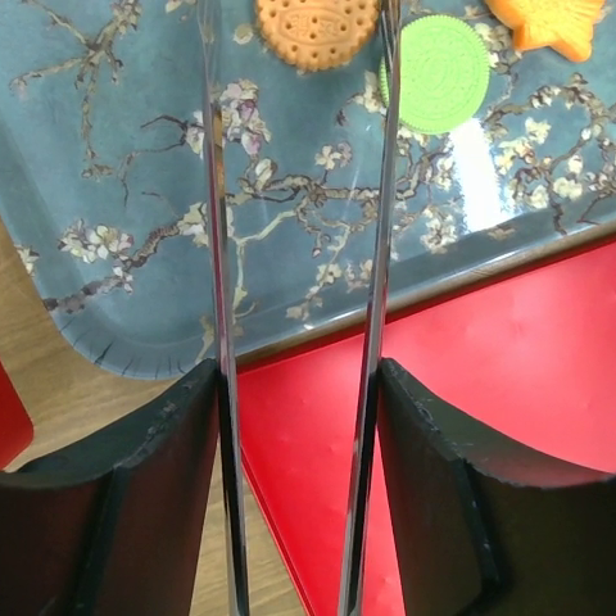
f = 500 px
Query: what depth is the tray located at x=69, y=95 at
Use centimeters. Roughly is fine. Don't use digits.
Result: Twenty-one centimetres.
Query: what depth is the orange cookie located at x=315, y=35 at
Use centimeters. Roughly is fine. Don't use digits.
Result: Twenty centimetres.
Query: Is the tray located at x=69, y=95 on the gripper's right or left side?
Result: Left.
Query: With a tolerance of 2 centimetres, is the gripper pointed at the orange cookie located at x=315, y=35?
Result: Nope.
